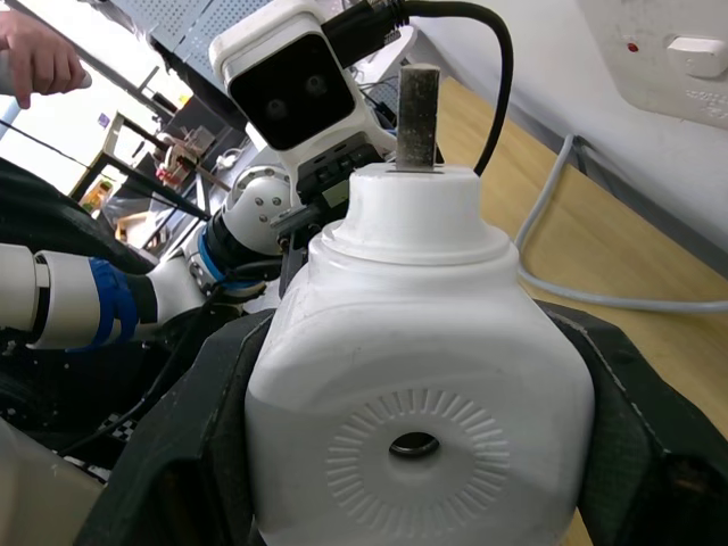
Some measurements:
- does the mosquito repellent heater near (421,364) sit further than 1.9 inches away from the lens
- yes
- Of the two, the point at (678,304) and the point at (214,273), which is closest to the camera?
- the point at (678,304)
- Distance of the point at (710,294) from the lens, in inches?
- ~10.7 inches
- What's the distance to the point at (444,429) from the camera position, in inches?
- ~2.8 inches
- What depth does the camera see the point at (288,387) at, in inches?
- ~2.6 inches
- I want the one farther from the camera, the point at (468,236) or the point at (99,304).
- the point at (99,304)
